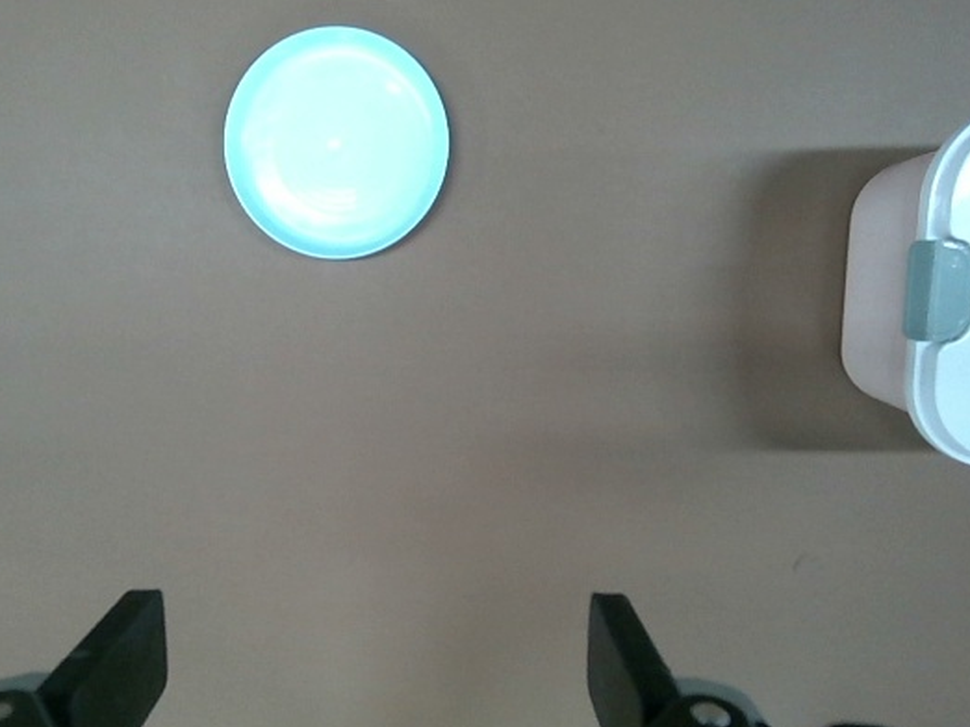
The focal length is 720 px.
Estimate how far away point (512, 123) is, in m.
0.598
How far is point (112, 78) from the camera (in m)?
0.602
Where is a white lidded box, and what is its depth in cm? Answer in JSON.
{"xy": [965, 279], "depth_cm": 45.4}
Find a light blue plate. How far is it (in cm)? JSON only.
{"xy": [334, 141], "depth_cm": 59.7}
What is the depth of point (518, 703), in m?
0.670
